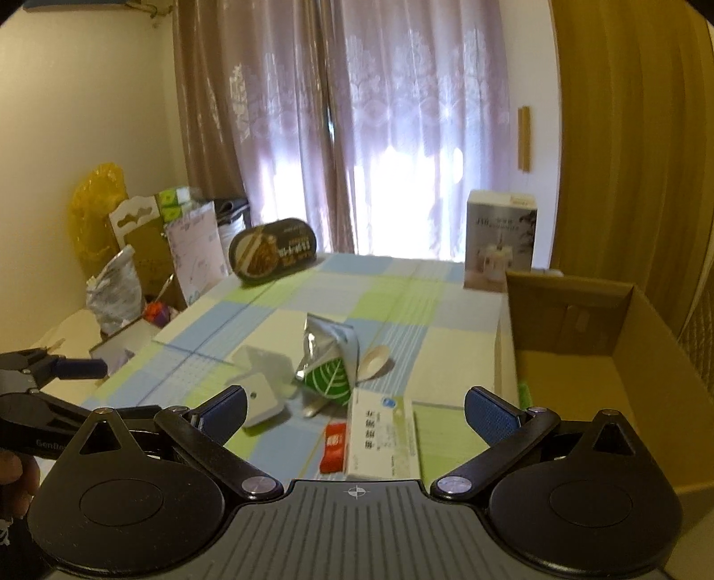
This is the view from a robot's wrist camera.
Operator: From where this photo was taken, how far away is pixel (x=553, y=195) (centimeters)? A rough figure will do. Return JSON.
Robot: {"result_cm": 64}
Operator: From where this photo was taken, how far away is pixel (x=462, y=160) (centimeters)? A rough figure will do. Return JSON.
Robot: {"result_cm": 133}
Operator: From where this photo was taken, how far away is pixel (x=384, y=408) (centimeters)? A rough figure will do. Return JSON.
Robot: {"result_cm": 36}
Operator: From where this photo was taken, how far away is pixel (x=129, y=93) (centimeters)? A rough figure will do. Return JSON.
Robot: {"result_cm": 128}
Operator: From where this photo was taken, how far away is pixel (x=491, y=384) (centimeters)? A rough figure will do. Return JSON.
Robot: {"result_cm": 42}
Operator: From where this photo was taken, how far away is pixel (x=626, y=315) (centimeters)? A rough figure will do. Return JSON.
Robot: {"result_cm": 37}
